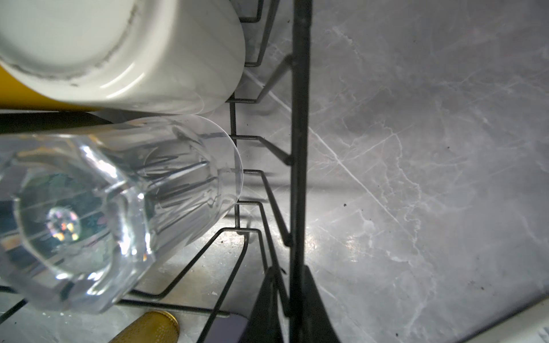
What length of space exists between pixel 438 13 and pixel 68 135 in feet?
0.717

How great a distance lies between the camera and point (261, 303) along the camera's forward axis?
6.9 centimetres

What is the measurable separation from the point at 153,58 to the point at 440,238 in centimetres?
23.2

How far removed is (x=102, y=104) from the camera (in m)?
0.077

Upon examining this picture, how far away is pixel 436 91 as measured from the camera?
0.459ft

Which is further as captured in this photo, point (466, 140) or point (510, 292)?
point (510, 292)

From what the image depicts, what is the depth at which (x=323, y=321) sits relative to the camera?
0.062 m

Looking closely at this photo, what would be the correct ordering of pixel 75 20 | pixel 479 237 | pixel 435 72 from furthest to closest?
pixel 479 237
pixel 435 72
pixel 75 20

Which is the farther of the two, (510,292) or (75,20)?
(510,292)

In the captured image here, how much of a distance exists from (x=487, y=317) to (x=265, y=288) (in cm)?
24.4

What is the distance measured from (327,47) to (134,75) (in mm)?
134

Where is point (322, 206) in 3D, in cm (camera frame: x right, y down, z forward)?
(4.5, 3.0, 17.6)

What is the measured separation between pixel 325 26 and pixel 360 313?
25.0 cm

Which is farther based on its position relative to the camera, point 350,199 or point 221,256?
point 221,256

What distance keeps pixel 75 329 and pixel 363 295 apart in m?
0.355

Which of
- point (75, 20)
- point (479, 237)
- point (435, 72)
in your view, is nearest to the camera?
point (75, 20)

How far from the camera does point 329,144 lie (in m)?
0.163

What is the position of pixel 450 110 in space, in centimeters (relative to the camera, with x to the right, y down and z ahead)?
(13.9, -4.5, 14.1)

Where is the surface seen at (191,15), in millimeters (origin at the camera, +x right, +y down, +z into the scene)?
(-30, -54, 71)

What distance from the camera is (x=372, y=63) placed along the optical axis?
144 millimetres

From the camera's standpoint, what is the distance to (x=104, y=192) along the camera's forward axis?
0.065 m

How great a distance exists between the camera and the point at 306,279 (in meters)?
0.079

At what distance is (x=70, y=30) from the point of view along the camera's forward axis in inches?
2.59
